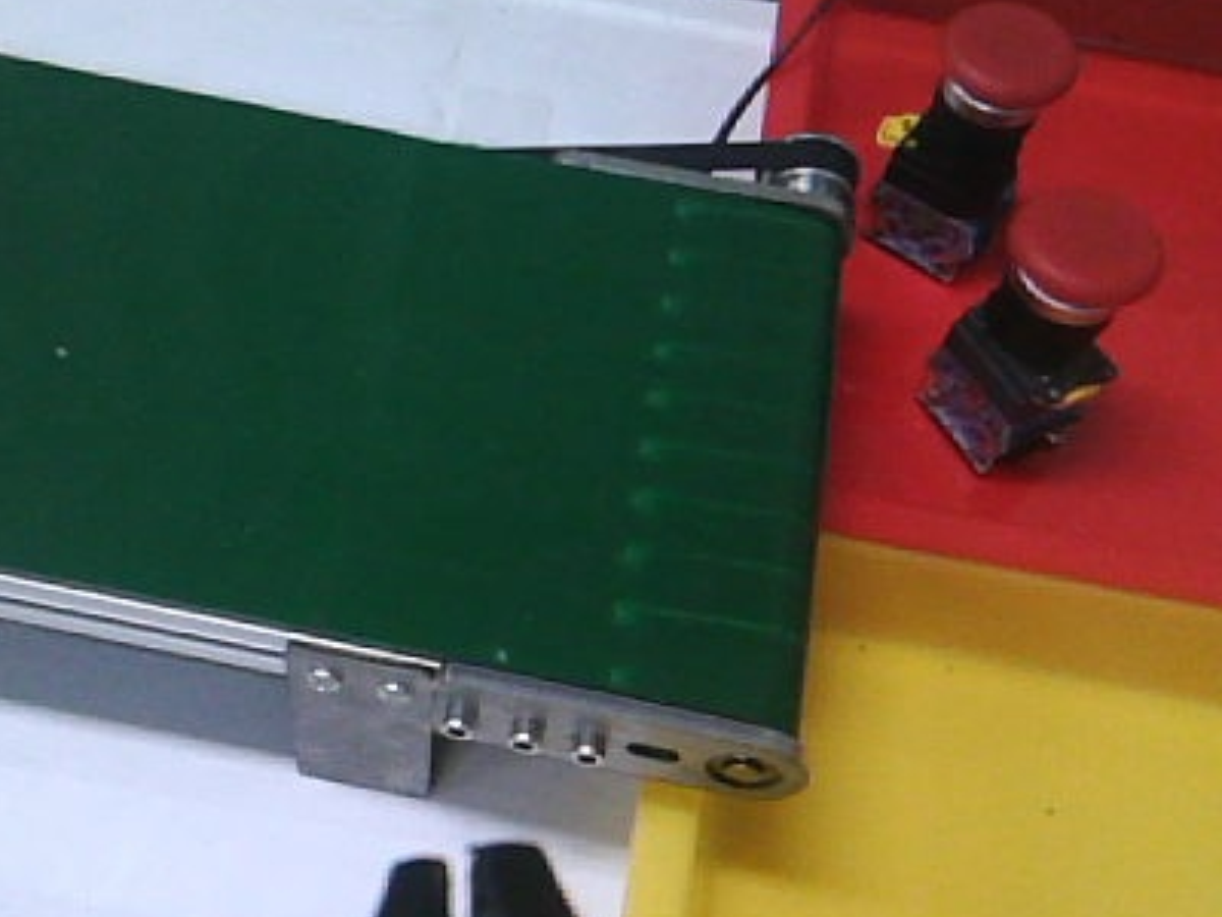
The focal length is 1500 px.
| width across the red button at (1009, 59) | 0.04 m |
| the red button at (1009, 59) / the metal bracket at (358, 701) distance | 0.25 m |
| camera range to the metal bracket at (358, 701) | 0.33 m |
